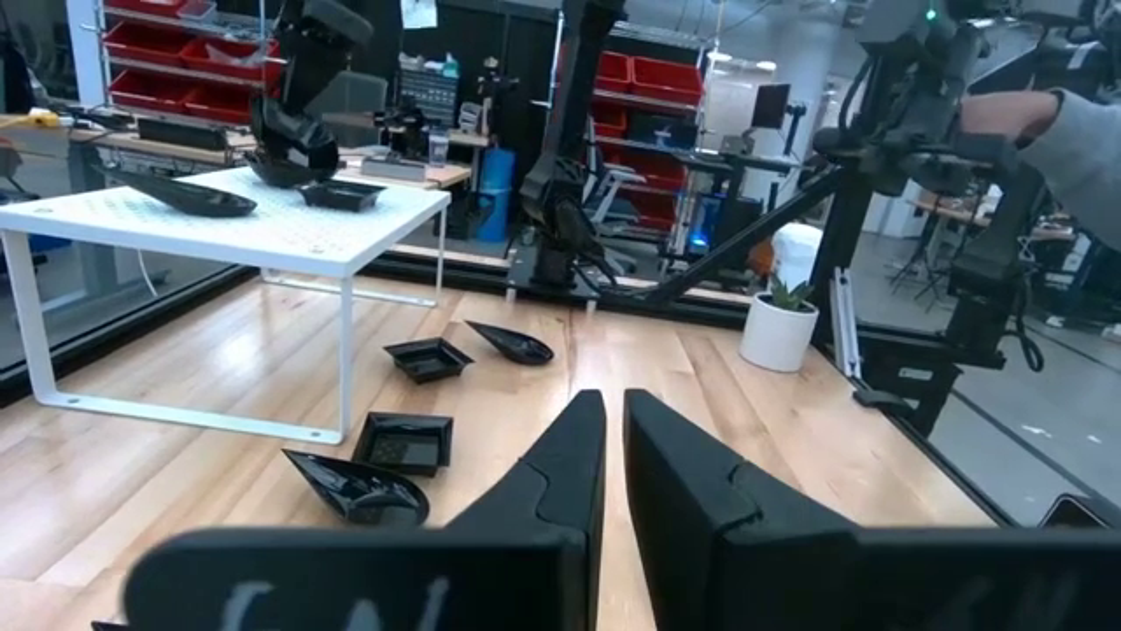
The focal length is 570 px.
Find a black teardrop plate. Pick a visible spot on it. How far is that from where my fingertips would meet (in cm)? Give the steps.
Where the fingertips would meet: pixel (618, 421), depth: about 11.0 cm
Black teardrop plate: pixel (522, 349), depth: about 58.4 cm
Ahead = object depth - fingertip depth = 58.4 - 11.0 = 47.4 cm
Right of the fingertips: about -5.4 cm
Down from the fingertips: about 1.0 cm
Straight-line distance = sqrt(ahead^2 + right^2 + down^2) = sqrt(47.4^2 + (-5.4)^2 + 1.0^2) = 47.7 cm
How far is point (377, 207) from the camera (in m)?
0.507
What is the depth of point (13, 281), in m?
0.366
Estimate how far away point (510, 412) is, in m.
0.482
